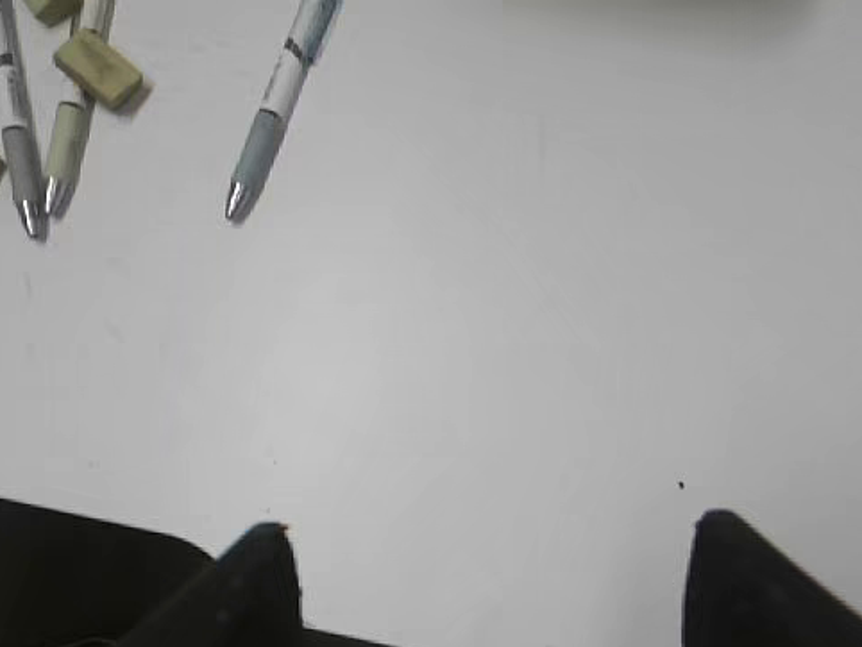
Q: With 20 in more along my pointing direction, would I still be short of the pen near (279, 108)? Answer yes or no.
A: No.
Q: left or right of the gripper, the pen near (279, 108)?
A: Left.
